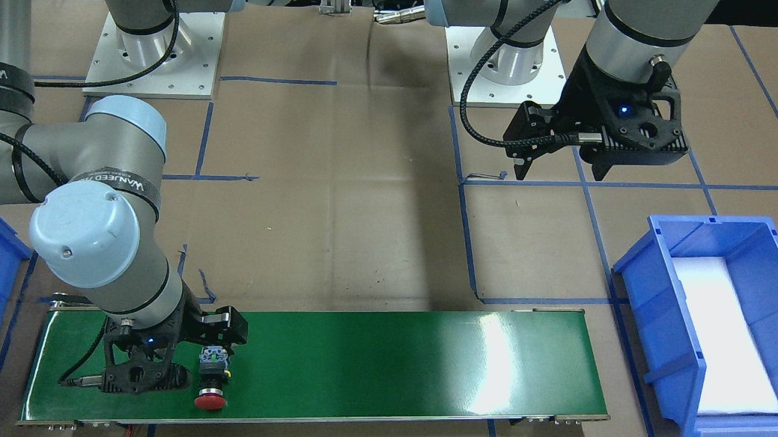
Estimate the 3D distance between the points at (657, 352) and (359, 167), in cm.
58.5
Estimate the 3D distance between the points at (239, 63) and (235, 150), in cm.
22.8
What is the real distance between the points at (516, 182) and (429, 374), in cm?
42.5
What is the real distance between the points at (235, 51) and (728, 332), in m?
1.062
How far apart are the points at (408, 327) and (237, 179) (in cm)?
42.6
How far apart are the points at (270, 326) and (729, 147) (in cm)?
97.6
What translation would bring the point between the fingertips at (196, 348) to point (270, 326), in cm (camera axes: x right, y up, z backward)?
8.2, 1.3, -7.8
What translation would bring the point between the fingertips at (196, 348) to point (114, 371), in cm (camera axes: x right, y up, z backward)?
-2.1, 2.0, 17.6
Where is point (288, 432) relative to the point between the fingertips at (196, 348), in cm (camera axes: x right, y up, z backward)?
11.0, -13.7, -6.7
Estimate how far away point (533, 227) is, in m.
0.945
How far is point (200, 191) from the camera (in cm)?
94.7
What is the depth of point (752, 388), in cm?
78.7
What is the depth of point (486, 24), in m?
0.979
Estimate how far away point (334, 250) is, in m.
0.902
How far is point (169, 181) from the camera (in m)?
0.954
